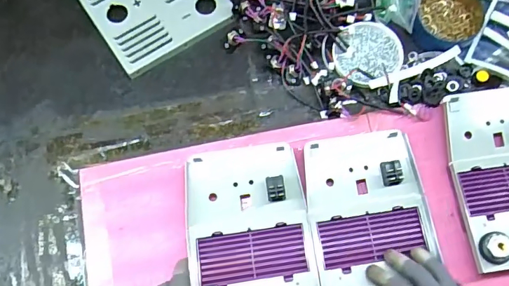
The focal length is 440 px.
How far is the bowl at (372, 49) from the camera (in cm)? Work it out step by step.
Endpoints: (332, 53), (404, 53)
Actual size: about 10.3 cm
Apparent size = 404 - 332 = 72 px
Distance = focal length * actual size / apparent size = 440 * 10.3 / 72 = 62.9 cm
